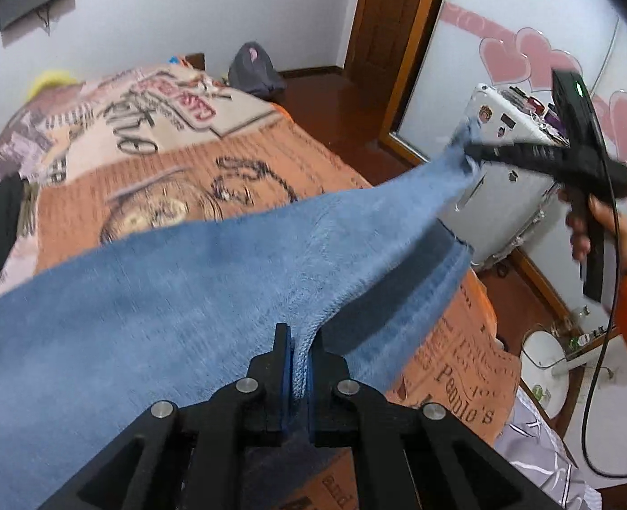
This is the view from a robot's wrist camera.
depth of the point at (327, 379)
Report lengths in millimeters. The depth is 84 mm.
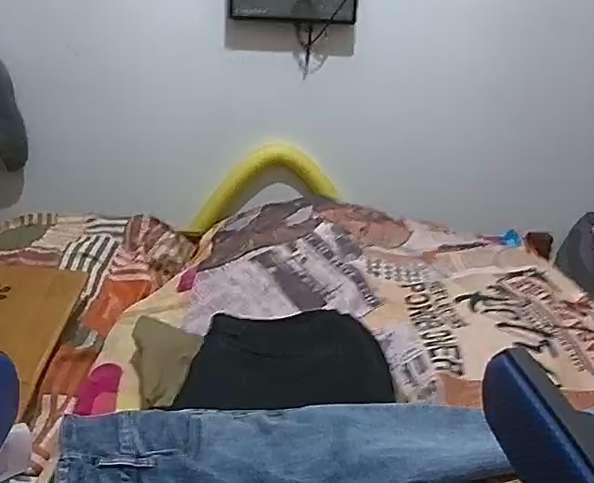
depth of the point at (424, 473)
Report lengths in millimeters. The depth is 425 mm.
